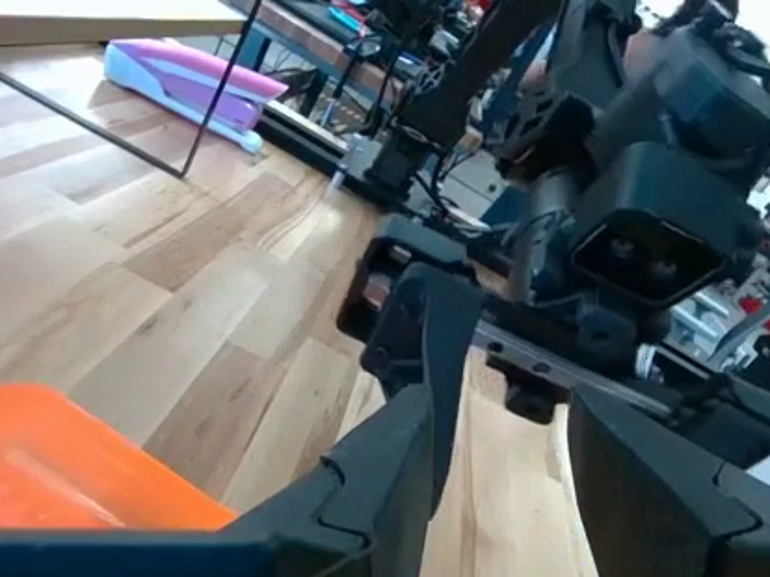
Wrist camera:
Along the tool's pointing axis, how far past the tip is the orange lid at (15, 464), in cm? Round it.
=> 10 cm
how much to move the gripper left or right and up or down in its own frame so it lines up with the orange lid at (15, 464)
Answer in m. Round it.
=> left: 0.18 m; down: 0.08 m
